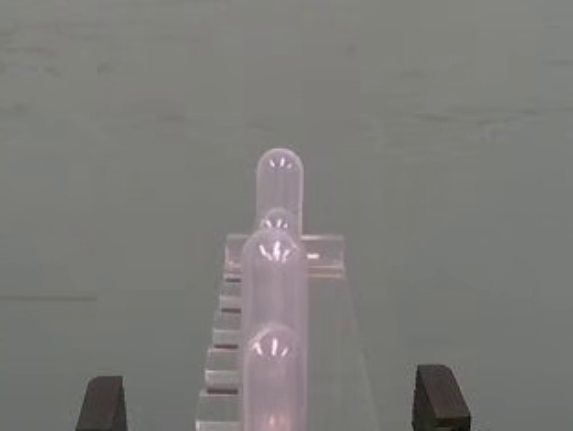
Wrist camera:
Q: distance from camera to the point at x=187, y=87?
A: 0.599 m
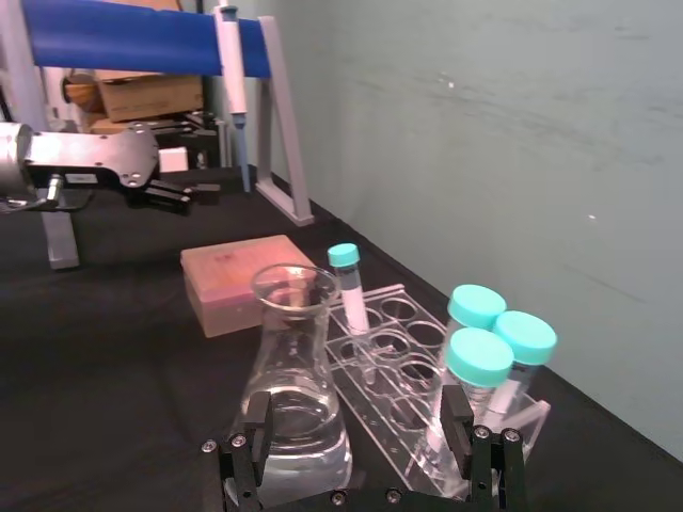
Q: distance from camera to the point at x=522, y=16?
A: 0.626 m
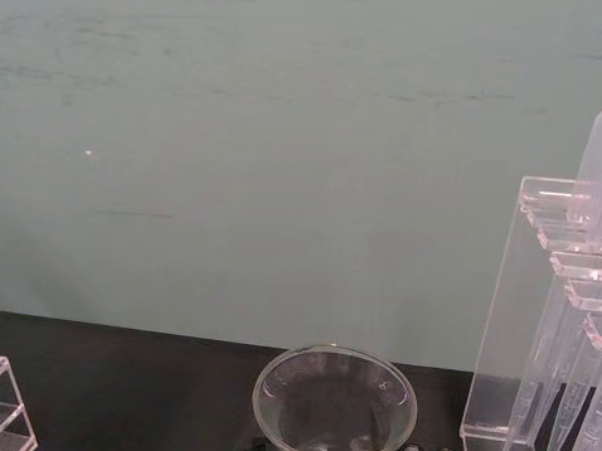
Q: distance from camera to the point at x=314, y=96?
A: 0.588 m
